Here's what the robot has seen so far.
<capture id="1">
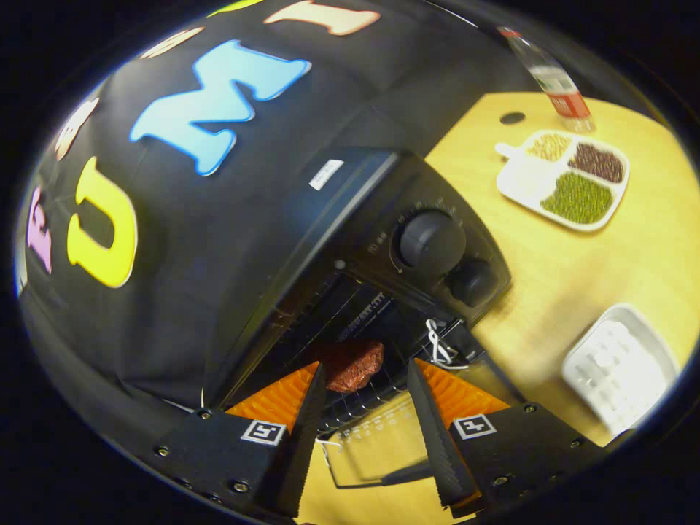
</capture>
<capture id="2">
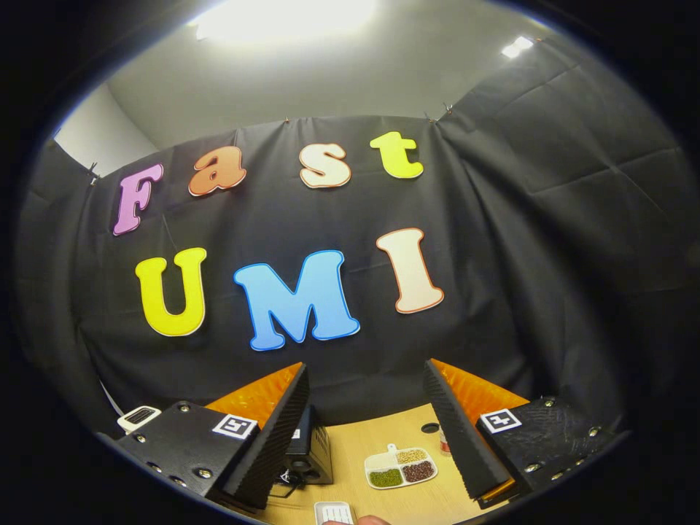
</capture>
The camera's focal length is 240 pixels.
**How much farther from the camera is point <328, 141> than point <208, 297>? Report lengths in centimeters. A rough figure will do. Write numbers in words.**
twenty-two centimetres

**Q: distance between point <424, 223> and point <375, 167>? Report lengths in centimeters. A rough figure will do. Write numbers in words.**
thirty-one centimetres

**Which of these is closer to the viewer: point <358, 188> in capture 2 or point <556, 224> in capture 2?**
point <556, 224> in capture 2

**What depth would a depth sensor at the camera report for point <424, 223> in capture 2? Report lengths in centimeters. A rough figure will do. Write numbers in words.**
seventy-nine centimetres

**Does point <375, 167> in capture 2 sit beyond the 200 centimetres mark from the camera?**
no

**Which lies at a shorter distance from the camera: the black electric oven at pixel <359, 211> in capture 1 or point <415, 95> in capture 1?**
the black electric oven at pixel <359, 211> in capture 1

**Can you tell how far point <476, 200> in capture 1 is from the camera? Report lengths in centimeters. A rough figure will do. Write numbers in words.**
twenty-seven centimetres

